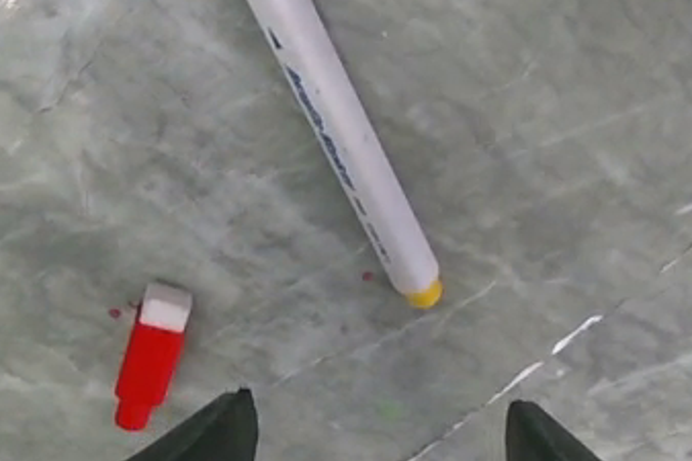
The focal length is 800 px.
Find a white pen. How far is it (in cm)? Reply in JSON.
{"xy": [332, 119], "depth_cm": 18.7}
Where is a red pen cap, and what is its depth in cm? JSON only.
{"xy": [150, 357], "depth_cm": 20.6}
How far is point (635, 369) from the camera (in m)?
0.26
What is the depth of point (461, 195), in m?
0.21
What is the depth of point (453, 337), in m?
0.24
